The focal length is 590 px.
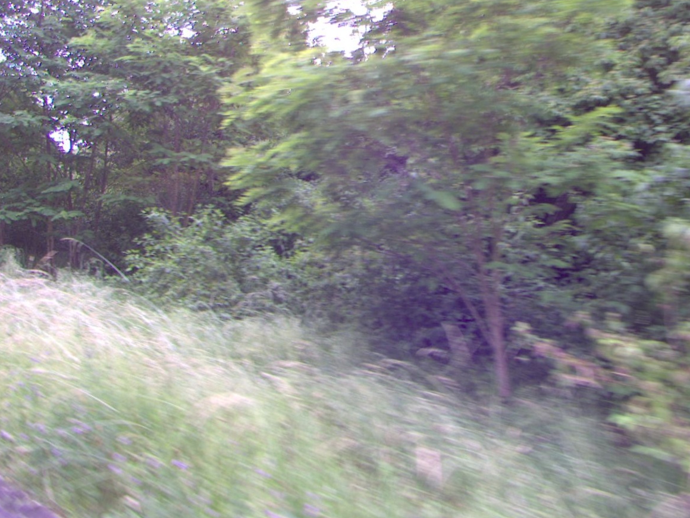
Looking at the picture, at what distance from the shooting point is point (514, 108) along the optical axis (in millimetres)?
3436

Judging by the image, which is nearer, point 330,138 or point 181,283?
point 330,138

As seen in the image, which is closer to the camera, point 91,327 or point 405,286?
point 91,327

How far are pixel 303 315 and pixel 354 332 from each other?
168 centimetres

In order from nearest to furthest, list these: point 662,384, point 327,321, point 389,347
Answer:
point 662,384 < point 389,347 < point 327,321

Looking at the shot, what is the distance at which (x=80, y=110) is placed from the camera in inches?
332

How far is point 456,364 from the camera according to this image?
5654mm

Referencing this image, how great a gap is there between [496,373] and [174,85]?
658 centimetres

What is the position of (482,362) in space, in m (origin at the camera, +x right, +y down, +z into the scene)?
(1.42, 1.03, 5.93)

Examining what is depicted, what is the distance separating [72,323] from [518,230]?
184 inches

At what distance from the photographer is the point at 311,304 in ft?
24.2

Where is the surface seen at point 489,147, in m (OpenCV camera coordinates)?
(0.96, -0.71, 3.82)

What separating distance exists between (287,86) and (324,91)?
0.77ft

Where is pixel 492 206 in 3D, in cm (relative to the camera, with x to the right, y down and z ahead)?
(121, -42, 473)

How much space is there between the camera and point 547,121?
11.0ft

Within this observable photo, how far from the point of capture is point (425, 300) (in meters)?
6.64

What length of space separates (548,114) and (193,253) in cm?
523

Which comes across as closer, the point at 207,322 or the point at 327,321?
the point at 207,322

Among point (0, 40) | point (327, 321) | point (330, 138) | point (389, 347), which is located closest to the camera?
point (330, 138)

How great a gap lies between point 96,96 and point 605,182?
716 centimetres

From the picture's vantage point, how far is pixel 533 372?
5.64 meters

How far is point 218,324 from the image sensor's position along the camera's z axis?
5735mm

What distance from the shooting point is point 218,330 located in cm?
589
